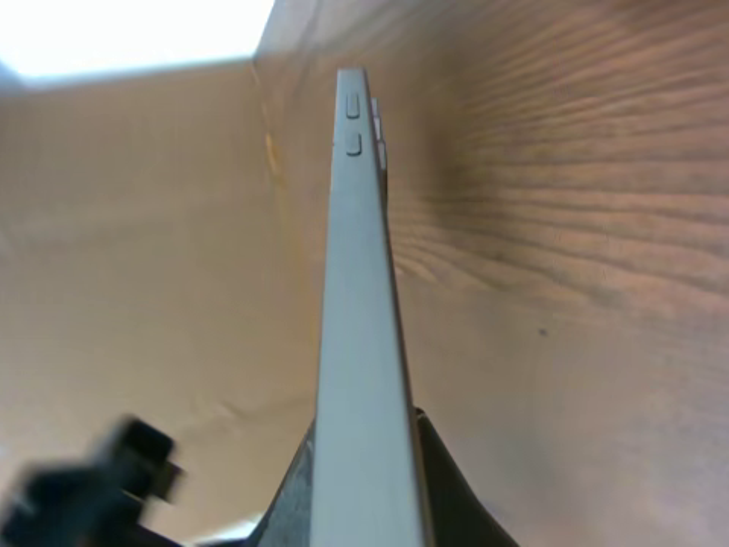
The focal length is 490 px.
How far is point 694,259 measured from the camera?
191 millimetres

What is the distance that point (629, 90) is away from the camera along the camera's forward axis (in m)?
0.198

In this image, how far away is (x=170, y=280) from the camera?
0.801m

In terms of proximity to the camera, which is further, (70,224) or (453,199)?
(70,224)

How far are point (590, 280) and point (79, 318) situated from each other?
2.489ft

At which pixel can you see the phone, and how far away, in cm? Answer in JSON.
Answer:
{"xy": [362, 289], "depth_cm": 8.9}

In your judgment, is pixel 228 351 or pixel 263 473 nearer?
pixel 263 473

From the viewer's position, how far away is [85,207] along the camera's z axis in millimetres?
745

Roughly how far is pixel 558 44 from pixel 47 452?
2.895 ft

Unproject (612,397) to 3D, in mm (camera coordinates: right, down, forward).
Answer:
(125, 63, 251)

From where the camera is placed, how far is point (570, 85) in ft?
0.737

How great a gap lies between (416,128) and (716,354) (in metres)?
0.243

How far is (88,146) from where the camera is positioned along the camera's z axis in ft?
2.425

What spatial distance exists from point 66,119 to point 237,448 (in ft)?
1.985

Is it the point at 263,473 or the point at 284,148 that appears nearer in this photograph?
the point at 263,473

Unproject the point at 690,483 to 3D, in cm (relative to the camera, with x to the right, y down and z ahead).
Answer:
(14.4, 9.3, 22.0)

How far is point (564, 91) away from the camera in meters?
0.229

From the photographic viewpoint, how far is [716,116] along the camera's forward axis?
0.559 feet
